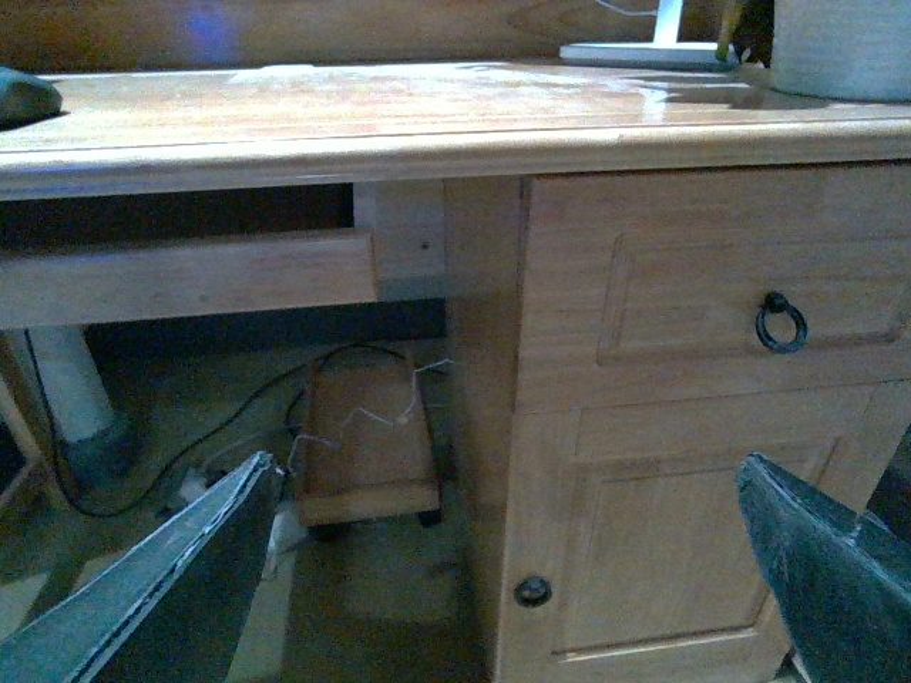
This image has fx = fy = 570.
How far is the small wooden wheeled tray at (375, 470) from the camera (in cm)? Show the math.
Actual size ≈ 22.8 cm
Edges: (300, 442), (426, 425)
Size in pixels = √((426 - 300)² + (442 - 425)²) = 127 px
Depth = focal length · actual size / size in pixels = 570 · 22.8 / 127 = 102.3 cm
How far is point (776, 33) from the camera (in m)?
0.459
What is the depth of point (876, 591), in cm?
7.1
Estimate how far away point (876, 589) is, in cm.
7.1
